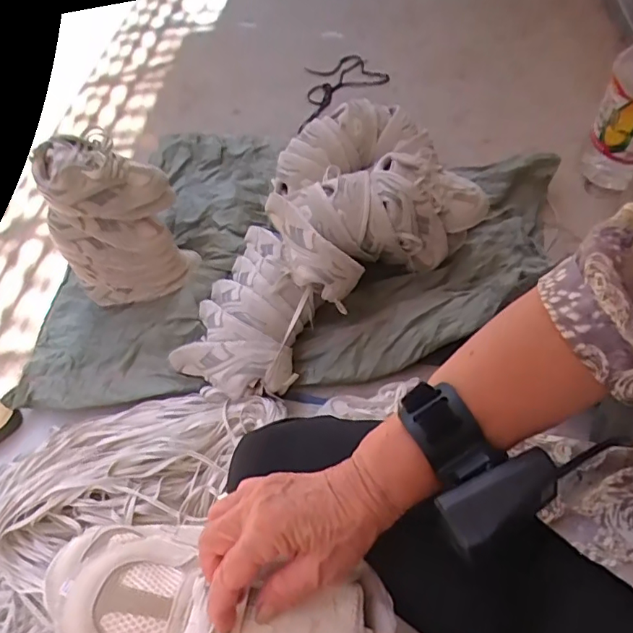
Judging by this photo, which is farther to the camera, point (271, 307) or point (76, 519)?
point (271, 307)

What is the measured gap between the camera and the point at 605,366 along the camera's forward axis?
0.939ft

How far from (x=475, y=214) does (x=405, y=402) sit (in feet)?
2.455

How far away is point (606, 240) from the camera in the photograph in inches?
11.22

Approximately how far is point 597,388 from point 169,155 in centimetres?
127.6

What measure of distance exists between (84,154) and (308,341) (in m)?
0.506

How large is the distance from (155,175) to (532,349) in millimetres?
878

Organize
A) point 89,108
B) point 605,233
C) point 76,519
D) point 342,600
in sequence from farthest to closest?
point 89,108
point 76,519
point 342,600
point 605,233

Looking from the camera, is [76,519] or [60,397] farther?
[60,397]

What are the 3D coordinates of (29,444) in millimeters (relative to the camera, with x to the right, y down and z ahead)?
(-504, 226, 931)

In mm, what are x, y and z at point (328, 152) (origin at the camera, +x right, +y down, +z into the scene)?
(25, -340, 1096)

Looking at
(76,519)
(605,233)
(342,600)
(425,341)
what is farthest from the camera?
(425,341)

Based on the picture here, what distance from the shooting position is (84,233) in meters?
0.980

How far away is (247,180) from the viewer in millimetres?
1316

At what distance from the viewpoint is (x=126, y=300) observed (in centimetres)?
112.1

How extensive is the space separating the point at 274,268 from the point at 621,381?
2.304 ft

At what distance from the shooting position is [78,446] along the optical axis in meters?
0.794

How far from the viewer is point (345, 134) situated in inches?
45.20

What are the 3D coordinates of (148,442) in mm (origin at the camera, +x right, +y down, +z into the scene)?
(-253, 190, 798)

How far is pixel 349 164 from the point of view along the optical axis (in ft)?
3.807

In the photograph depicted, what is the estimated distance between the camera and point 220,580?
0.306 metres

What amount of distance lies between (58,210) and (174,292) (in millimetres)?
293
